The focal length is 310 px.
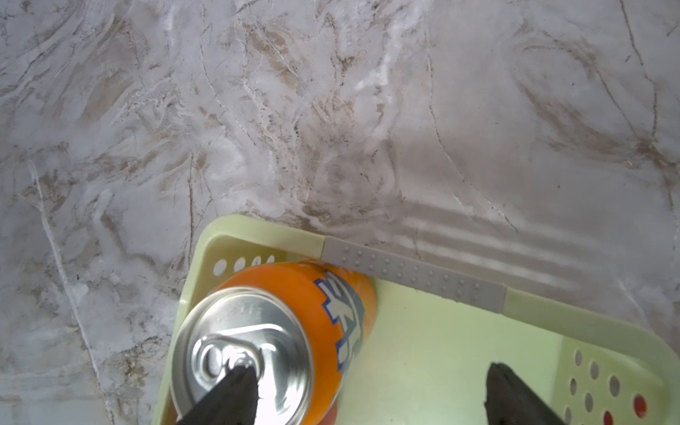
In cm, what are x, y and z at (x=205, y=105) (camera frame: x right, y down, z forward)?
(-11.1, -8.4, 27.0)

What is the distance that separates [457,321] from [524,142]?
11.9cm

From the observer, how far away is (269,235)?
152 mm

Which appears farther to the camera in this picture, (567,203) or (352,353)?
(567,203)

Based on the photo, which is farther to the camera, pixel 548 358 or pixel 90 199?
pixel 90 199

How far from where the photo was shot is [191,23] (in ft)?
0.923

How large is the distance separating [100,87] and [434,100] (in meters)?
0.304

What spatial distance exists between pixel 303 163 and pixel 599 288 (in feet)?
0.697

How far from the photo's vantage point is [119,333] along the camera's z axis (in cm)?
27.9

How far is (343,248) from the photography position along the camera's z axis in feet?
0.460

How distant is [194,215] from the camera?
266 millimetres

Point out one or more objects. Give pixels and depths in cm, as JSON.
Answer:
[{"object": "pale green basket", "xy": [601, 322], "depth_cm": 10.5}, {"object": "orange can", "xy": [272, 340], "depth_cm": 11.3}]

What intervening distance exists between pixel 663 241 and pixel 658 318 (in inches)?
1.70

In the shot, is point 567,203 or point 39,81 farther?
point 39,81

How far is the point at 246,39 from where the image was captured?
0.263 meters

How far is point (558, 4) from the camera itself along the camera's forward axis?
192 millimetres

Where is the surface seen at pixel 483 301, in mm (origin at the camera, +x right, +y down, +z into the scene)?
(58, 34, 119)

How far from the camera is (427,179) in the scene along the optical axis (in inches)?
8.29
